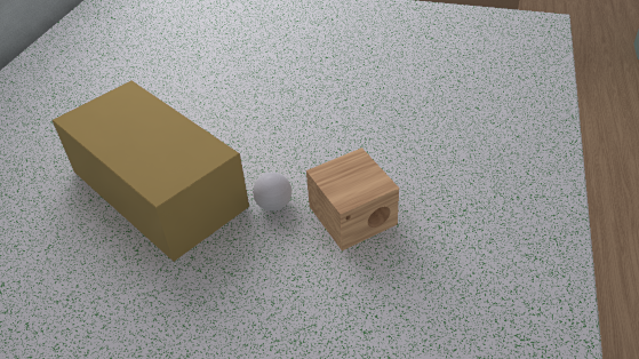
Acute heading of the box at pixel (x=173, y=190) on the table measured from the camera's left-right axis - 44 deg
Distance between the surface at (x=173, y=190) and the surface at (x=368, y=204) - 19.2cm
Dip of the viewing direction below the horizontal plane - 44 deg
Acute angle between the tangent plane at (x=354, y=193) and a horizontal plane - 0 deg
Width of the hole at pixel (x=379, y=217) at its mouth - 2.8cm
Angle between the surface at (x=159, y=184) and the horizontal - 0 deg
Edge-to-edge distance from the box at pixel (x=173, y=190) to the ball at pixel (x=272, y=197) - 0.6cm
